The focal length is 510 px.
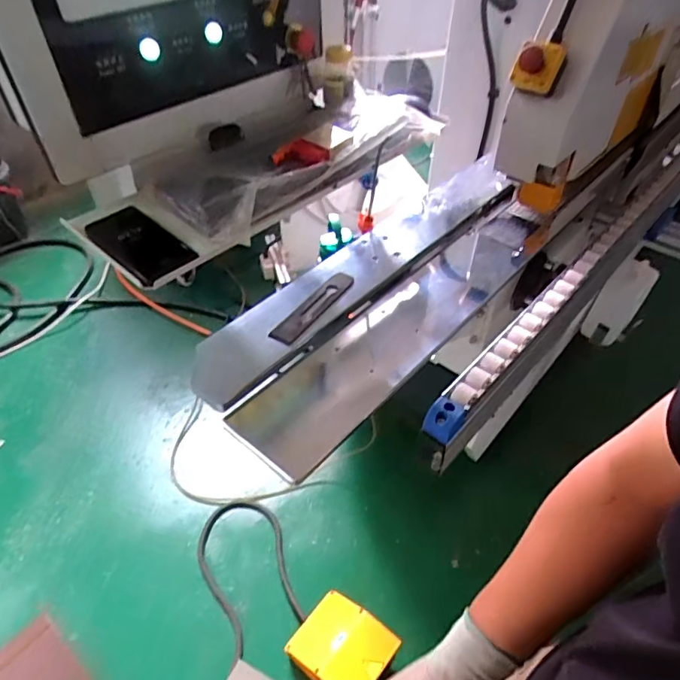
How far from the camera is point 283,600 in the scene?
54.75 inches

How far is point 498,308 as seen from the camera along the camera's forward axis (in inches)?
41.21

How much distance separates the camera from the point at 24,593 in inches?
52.48

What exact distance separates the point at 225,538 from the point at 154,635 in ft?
0.990

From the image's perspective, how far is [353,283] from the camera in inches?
32.59

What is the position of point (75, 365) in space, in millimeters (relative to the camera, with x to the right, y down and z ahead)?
(-1030, 101, 1978)

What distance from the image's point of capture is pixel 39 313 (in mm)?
2141

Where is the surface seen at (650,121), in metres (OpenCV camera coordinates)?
(0.800, -0.564, 1.309)

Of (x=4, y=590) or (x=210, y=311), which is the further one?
(x=210, y=311)

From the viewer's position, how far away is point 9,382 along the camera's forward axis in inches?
74.54

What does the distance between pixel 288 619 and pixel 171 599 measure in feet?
1.125

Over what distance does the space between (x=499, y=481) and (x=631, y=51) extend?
1.179 meters

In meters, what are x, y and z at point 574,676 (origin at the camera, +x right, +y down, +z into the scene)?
(0.158, 0.226, 0.341)

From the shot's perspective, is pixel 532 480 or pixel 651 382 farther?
pixel 651 382

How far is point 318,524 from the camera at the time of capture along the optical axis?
4.991ft

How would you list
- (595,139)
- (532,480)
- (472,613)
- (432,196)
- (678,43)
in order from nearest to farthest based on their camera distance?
(472,613) → (432,196) → (595,139) → (678,43) → (532,480)

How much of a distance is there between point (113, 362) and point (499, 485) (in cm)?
149.1

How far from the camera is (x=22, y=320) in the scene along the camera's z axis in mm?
2120

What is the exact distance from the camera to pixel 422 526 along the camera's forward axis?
57.88 inches

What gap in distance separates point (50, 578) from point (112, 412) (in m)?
0.617

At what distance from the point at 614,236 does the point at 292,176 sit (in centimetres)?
66.2

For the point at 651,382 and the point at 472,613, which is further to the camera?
the point at 651,382

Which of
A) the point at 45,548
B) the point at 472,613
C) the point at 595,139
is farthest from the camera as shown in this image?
the point at 45,548
